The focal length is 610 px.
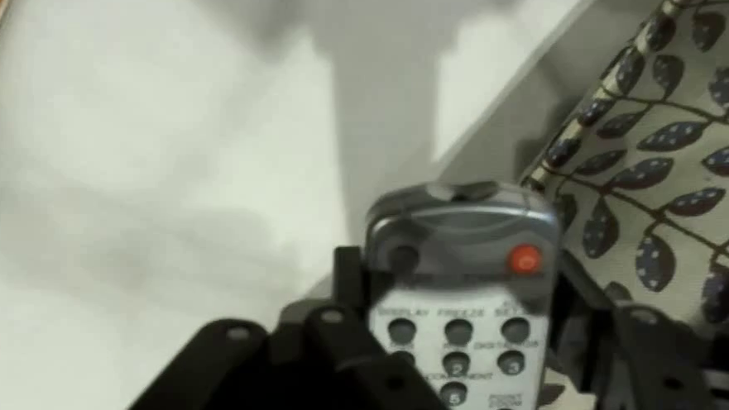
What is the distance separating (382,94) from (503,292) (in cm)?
17.3

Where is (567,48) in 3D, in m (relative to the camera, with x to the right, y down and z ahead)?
(0.098, -0.076, 0.303)

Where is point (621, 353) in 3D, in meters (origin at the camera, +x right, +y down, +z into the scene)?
(0.046, 0.027, 0.110)

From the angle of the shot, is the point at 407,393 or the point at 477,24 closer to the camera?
the point at 407,393

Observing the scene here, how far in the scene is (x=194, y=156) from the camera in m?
0.299

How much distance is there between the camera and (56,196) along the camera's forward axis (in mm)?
298

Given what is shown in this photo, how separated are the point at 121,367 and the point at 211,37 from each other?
19.1 centimetres

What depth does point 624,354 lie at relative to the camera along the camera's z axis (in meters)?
0.107

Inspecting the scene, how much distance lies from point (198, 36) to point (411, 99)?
106mm

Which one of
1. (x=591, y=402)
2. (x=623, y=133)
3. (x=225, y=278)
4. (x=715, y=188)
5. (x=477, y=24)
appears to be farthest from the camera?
(x=225, y=278)

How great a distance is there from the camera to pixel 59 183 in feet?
0.972

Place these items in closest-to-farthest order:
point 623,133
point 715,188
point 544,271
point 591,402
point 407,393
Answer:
point 407,393, point 544,271, point 591,402, point 715,188, point 623,133

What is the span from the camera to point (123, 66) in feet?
0.921

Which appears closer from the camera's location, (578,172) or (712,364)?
(712,364)

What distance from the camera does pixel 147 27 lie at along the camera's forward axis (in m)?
0.276

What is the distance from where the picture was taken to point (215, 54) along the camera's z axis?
0.929ft

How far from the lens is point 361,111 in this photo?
0.301 m

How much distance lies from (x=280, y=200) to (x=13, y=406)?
19.9 centimetres

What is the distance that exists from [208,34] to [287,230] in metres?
0.105

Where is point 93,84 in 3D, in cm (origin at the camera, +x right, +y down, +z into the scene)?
(-12.7, -5.7, 28.2)

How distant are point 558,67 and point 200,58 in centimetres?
17.4

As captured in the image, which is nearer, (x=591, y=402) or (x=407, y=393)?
(x=407, y=393)

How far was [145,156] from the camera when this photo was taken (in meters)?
0.296
